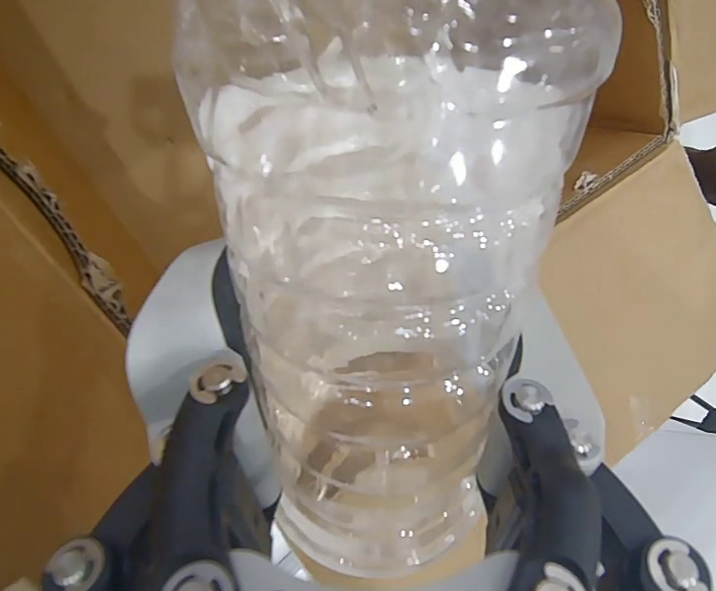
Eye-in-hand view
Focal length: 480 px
Question: how far the point at 252,461 from the point at 409,412
Measure in millimeters.
Answer: 33 mm

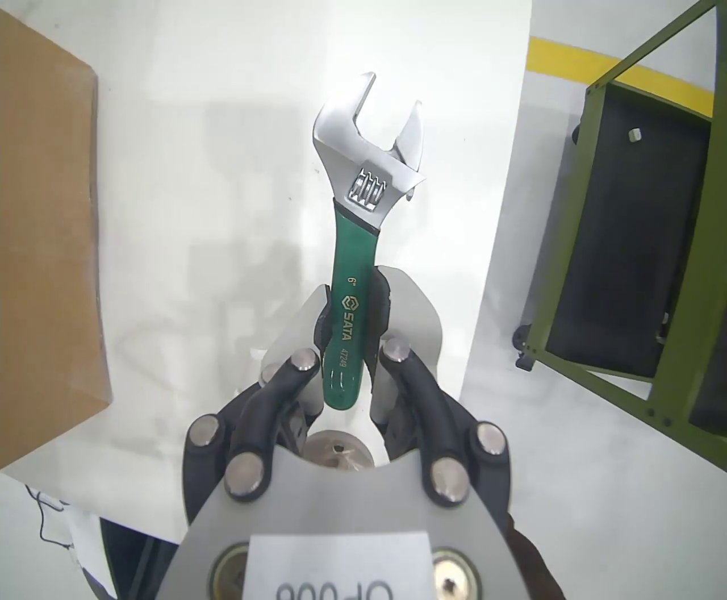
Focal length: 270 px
Question: how far the point at 542,201 from the green metal rack at 640,227
Measure in millimeters.
Answer: 231 mm

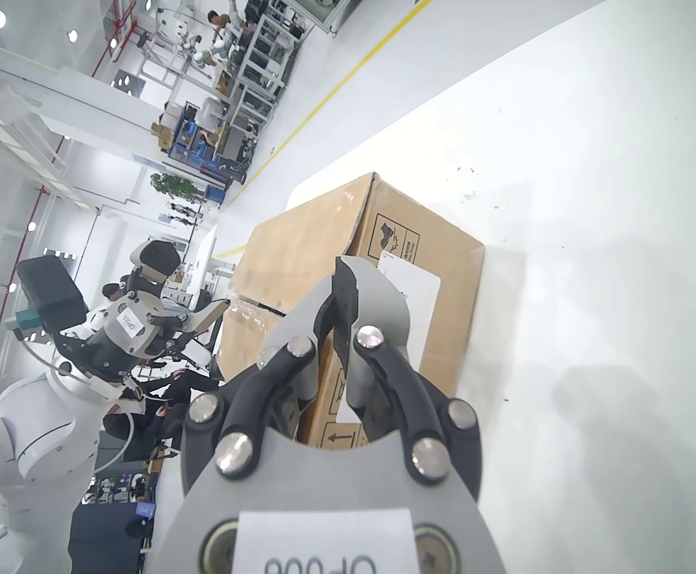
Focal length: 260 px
Question: how far the point at 573,245 from the point at 176,52
Measure in millimeters.
Answer: 6301 mm

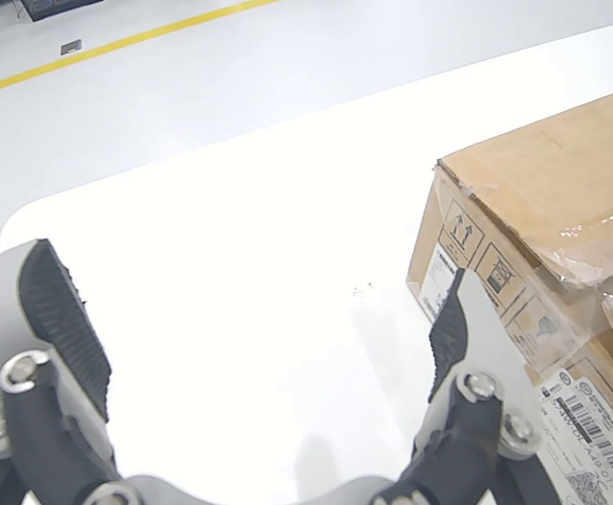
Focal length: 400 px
Question: how far the point at 230,2 from the point at 319,84
Measure in millimeters.
Answer: 926 mm

